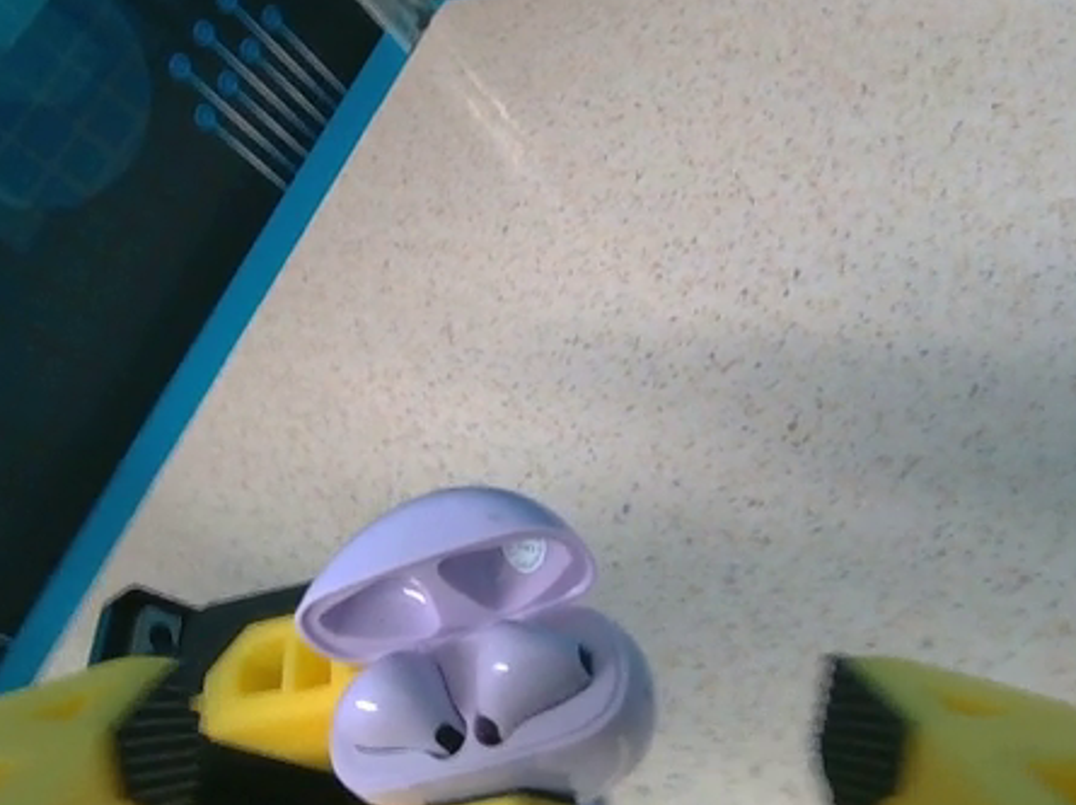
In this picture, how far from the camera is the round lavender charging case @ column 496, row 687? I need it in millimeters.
132 mm
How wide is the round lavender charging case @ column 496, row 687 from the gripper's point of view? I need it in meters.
0.040 m
